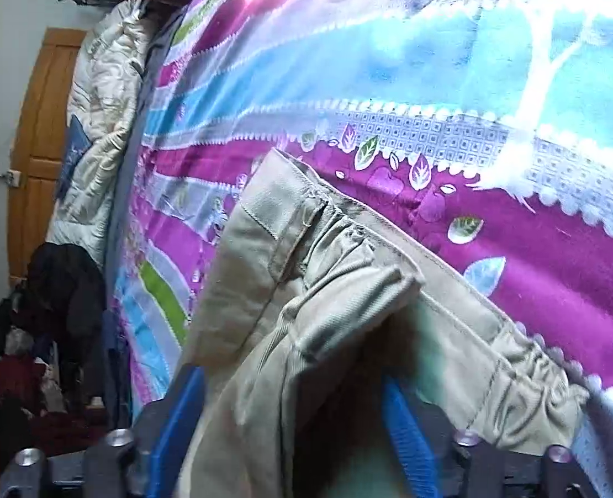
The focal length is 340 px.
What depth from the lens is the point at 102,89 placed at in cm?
105.5

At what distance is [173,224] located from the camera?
452 mm

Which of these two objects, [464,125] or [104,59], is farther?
[104,59]

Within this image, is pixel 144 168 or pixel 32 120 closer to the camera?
pixel 144 168

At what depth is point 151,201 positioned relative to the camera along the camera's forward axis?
0.60m

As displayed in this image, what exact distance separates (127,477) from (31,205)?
206.6 centimetres

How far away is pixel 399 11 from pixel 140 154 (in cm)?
80.5

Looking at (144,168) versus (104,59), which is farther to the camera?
(104,59)

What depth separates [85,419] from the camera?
3.925ft

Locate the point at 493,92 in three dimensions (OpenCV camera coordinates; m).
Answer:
(0.078, -0.067, 0.115)

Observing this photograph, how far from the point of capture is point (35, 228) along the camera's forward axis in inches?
58.83

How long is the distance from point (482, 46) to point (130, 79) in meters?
1.27

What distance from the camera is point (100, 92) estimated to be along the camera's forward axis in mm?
1063

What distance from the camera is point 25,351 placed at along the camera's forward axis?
133.0 cm

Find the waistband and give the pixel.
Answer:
[348, 281]

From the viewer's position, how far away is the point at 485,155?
119 mm

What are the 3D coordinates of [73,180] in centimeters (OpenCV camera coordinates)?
(-94.8, -30.9, 114.1)

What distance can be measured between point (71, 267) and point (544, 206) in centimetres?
140.7
